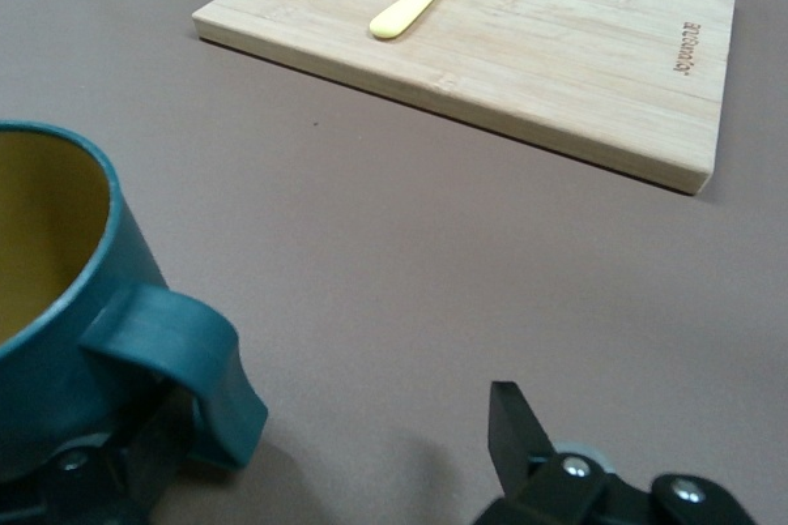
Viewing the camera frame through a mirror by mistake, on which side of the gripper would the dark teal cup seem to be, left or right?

right

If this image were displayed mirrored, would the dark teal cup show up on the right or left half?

right

